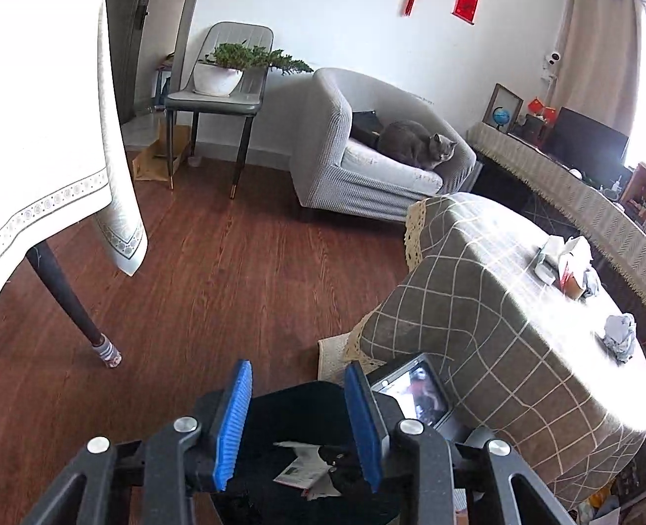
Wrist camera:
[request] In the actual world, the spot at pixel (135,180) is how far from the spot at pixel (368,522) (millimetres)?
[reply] 1540 millimeters
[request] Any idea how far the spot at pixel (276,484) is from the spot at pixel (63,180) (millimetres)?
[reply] 599 millimeters
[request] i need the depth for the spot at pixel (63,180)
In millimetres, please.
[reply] 231 millimeters
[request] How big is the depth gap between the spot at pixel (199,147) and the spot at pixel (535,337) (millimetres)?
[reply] 1342 millimeters
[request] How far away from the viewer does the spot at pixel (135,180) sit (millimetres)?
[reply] 1229 millimeters
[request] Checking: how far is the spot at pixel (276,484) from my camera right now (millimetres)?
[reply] 461 millimeters
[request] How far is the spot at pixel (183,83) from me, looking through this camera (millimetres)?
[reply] 1323 millimeters
